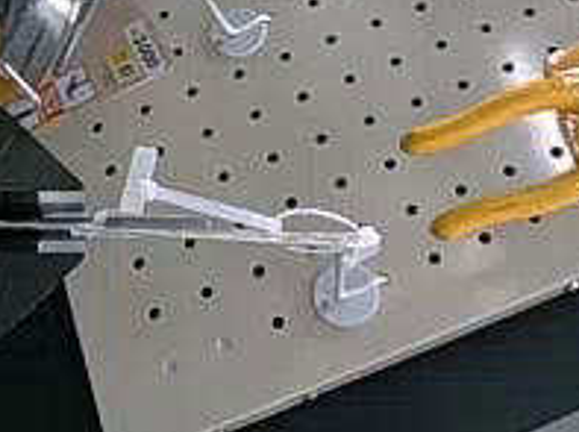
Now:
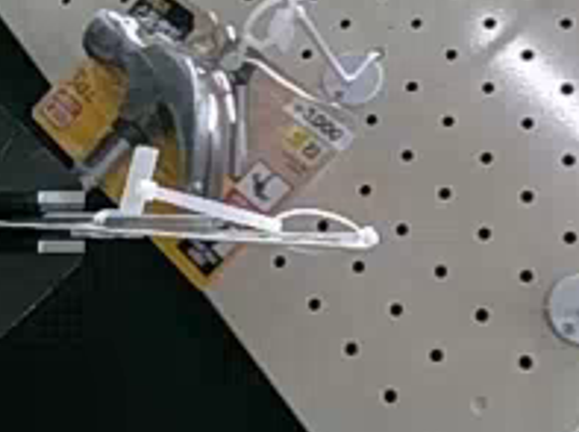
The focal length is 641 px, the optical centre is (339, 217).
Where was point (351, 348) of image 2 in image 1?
[138, 262]
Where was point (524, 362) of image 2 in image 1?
[277, 322]
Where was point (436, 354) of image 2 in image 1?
[207, 291]
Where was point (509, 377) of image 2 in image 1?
[260, 331]
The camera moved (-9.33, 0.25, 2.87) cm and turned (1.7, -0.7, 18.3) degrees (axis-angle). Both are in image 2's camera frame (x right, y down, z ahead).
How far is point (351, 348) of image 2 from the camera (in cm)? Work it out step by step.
Match in image 1: (138, 262)
Lens distortion: small
Corrected for the turn = (138, 262) rotated by (-1.7, 0.7, -18.3) degrees = (173, 340)
Disparity in x = 173 - 351 = -178 px
Pixels from centre = 173 - 339 = -166 px
Depth = (focal length * move right - pixels from centre * move ahead) / disparity = (641 * (-9.33) - (-166) * 2.87) / (-178) = (-5980.53 - (-476.42)) / (-178) = -5504.11 / (-178) = 30.9 cm
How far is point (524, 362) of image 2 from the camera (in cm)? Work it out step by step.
Match in image 1: (277, 322)
Lens distortion: small
Corrected for the turn = (277, 322) rotated by (-1.7, 0.7, -18.3) degrees = (324, 354)
Disparity in x = 324 - 524 = -200 px
Pixels from centre = 324 - 339 = -15 px
Depth = (focal length * move right - pixels from centre * move ahead) / disparity = (641 * (-9.33) - (-15) * 2.87) / (-200) = (-5980.53 - (-43.05)) / (-200) = -5937.48 / (-200) = 29.7 cm
